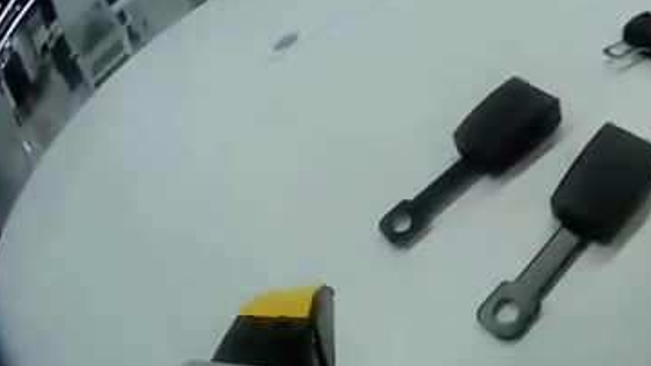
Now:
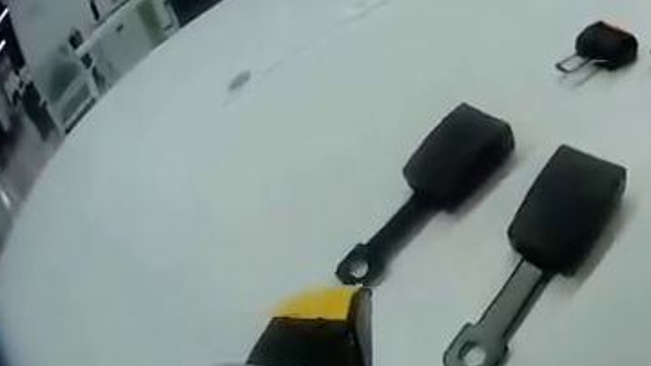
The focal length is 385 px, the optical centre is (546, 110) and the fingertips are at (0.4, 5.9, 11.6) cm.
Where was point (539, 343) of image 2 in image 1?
[571, 305]
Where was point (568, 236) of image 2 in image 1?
[607, 208]
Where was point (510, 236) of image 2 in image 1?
[552, 203]
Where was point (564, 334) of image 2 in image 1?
[597, 299]
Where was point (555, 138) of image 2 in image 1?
[601, 116]
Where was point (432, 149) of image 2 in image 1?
[482, 117]
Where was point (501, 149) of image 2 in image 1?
[548, 122]
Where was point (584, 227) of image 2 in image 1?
[623, 201]
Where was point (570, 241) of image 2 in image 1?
[608, 213]
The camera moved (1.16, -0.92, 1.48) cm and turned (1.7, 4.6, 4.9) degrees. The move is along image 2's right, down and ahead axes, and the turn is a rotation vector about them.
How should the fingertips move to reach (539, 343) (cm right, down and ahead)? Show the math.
Same point in image 1: (571, 305)
Lens distortion: too large to triangulate
Depth ~ 17.5 cm
Right of the camera ~ -0.4 cm
Down from the camera ~ 12.2 cm
From the fingertips = (right, down, depth) - fingertips = (-0.4, 12.2, 17.5) - (0.4, 5.9, 11.6) = (-0.8, 6.3, 5.9) cm
Between the fingers? no
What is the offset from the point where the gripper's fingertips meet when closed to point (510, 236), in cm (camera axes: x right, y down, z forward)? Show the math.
Same point in image 1: (552, 203)
Lens distortion: too large to triangulate
Depth ~ 21.2 cm
Right of the camera ~ -2.1 cm
Down from the camera ~ 7.2 cm
From the fingertips = (right, down, depth) - fingertips = (-2.1, 7.2, 21.2) - (0.4, 5.9, 11.6) = (-2.5, 1.3, 9.6) cm
Between the fingers? no
